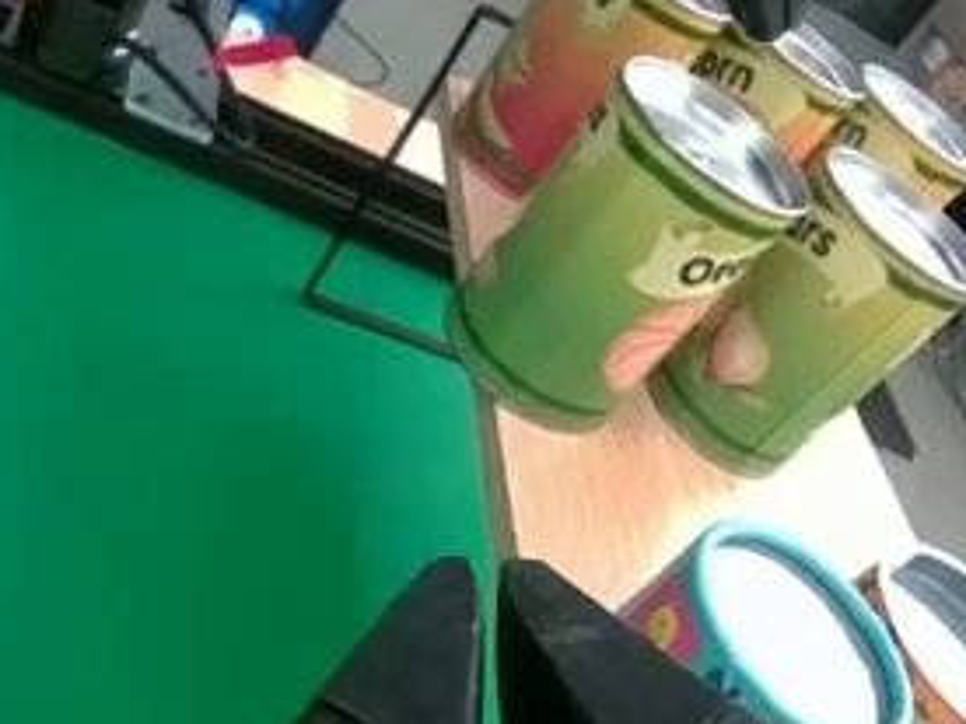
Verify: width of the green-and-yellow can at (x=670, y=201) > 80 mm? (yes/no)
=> No.
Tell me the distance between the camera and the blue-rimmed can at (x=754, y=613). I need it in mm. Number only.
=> 267
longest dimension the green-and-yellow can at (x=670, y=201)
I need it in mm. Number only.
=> 116
